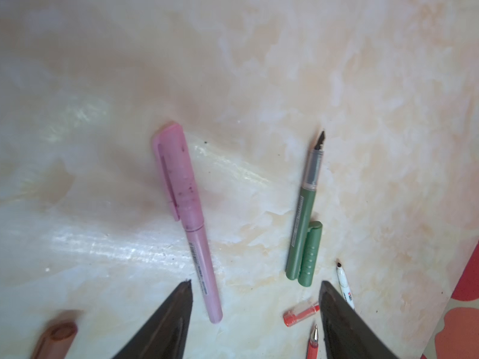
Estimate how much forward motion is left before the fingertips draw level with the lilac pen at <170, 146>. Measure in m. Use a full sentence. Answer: The forward distance from the fingertips along the approach axis to the lilac pen at <170, 146> is 0.039 m.
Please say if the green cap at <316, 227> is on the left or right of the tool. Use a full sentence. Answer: The green cap at <316, 227> lies to the gripper's right.
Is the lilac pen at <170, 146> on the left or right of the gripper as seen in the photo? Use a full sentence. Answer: From the hand's current position, the lilac pen at <170, 146> is to the left.
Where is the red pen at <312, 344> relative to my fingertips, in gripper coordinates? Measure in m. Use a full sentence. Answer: Measured from the fingertips in gripper coordinates, the red pen at <312, 344> lies 0.066 m to the right, 0.175 m down and 0.061 m forward.
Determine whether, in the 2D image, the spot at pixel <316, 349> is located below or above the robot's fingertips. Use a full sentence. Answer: In the 2D image, the spot at pixel <316, 349> is below the robot's fingertips.
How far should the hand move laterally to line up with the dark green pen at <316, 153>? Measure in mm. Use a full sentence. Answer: Lining my fingers up with the dark green pen at <316, 153> takes a sideways move of 50 mm to the right.
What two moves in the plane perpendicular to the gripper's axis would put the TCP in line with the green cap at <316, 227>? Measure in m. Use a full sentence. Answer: The alignment correction needed for the green cap at <316, 227> in the end effector's frame is 0.056 m to the right and 0.030 m down.
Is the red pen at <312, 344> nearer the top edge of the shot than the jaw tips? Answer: No.
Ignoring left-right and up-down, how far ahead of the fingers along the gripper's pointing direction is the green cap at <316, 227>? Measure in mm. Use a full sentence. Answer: The gripper's remaining advance to be level with the green cap at <316, 227> is 76 mm.
